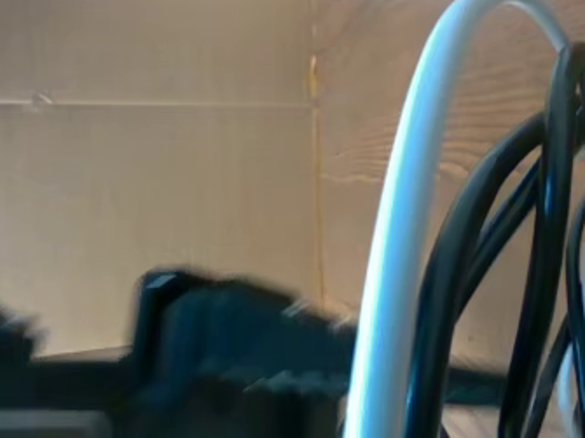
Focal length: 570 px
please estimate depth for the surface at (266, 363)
It's roughly 13 centimetres from the lens.

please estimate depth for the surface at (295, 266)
It's roughly 101 centimetres from the lens.

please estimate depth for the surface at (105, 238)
It's roughly 93 centimetres from the lens.

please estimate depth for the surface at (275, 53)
It's roughly 97 centimetres from the lens.

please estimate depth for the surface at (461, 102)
It's roughly 51 centimetres from the lens.

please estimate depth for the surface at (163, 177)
It's roughly 95 centimetres from the lens.

